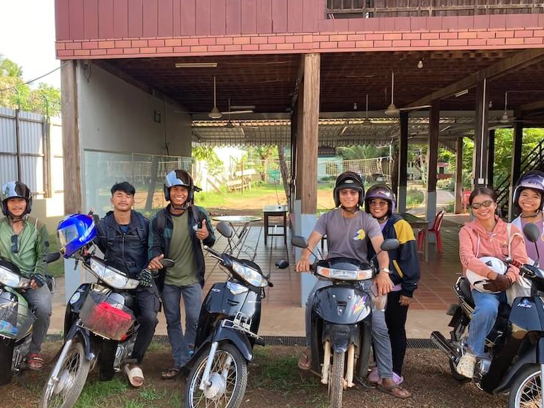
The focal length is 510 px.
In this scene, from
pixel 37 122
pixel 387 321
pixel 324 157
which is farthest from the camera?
pixel 324 157

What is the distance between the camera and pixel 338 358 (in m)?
2.89

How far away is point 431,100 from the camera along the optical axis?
10916 millimetres

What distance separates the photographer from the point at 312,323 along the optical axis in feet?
10.4

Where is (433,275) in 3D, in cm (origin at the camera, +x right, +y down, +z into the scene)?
(234, 104, 756)

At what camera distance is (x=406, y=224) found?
344cm

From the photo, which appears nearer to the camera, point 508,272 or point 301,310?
point 508,272

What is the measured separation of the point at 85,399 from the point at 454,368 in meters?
2.48

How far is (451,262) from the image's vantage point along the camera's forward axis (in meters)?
8.60

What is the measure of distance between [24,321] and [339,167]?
13.3 m

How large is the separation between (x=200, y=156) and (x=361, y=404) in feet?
69.7

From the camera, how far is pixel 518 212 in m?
3.84

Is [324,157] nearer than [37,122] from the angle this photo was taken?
No

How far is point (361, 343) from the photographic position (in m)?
3.14

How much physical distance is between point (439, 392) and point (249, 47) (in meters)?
3.92

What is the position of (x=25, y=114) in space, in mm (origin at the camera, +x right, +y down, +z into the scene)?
(-5161, -1874, 10522)

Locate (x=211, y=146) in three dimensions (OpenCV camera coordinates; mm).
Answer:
(-2509, -2380, 21114)

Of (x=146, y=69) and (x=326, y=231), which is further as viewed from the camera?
(x=146, y=69)

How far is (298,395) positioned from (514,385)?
134cm

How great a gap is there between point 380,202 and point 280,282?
3751 millimetres

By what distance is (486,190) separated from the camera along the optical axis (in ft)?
10.9

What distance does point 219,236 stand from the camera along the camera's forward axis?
1108 centimetres

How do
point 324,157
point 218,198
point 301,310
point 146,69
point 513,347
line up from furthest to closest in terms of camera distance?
point 218,198
point 324,157
point 146,69
point 301,310
point 513,347
